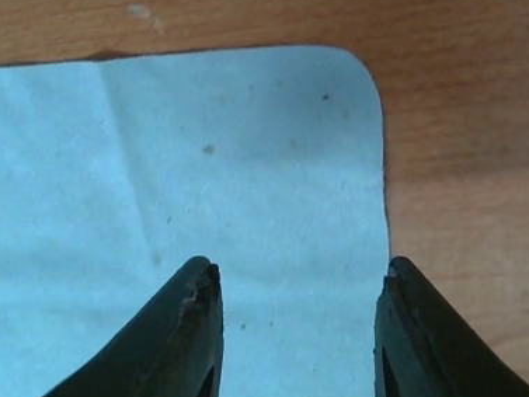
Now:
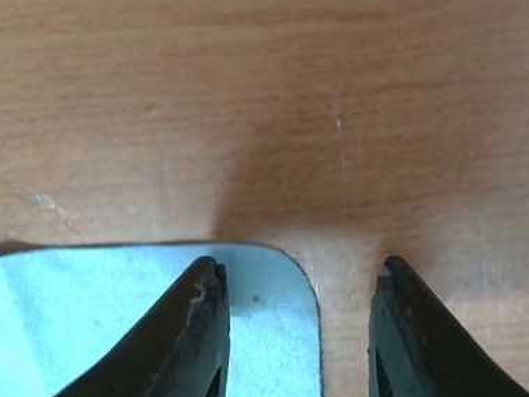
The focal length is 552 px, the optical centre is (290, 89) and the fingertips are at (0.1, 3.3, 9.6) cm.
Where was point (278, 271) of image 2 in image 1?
[346, 72]
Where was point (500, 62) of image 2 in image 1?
out of view
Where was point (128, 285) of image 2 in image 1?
[210, 88]
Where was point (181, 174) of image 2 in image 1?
out of view
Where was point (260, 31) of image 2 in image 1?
out of view
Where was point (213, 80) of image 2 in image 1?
out of view
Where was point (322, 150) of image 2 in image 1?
out of view
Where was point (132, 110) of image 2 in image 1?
out of view
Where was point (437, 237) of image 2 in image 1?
[493, 33]
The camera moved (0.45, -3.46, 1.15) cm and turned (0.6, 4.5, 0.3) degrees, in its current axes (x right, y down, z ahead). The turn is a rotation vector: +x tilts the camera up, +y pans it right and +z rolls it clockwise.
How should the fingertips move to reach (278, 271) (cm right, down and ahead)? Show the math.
In image 1: (346, 72)
Lens distortion: small
Corrected for the turn = (346, 72) rotated by (-0.6, -4.5, -0.3) degrees = (302, 78)
Shift in y = 78 − 271 = -193 px
Pixels from centre = 78 − 89 = -11 px
Depth = (focal length × move down − pixels from centre × move ahead) ÷ shift = (552 × (-3.46) − (-11) × 1.15) ÷ (-193) = (-1909.92 − (-12.65)) ÷ (-193) = -1897.27 ÷ (-193) = 9.8 cm
Right of the camera = (x − centre x) × depth ÷ focal length = (278 − 290) × 9.8 ÷ 552 = -0.2 cm
Down from the camera = (y − centre y) × depth ÷ focal length = (271 − 89) × 9.8 ÷ 552 = 3.2 cm
From the fingertips = (right, down, depth) − fingertips = (-0.2, 3.2, 9.8) − (0.1, 3.3, 9.6) = (-0.3, -0.1, 0.2) cm
Between the fingers? yes
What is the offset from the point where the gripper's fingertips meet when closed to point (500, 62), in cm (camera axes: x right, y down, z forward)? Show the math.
In image 1: out of view, so can't triangulate
Depth ≈ 8.4 cm
Right of the camera = (x − centre x) × depth ÷ focal length = (500 − 290) × 8.4 ÷ 552 = 3.2 cm
Down from the camera = (y − centre y) × depth ÷ focal length = (62 − 89) × 8.4 ÷ 552 = -0.4 cm
From the fingertips = (right, down, depth) − fingertips = (3.2, -0.4, 8.4) − (0.1, 3.3, 9.6) = (3.1, -3.7, -1.2) cm
Between the fingers? no
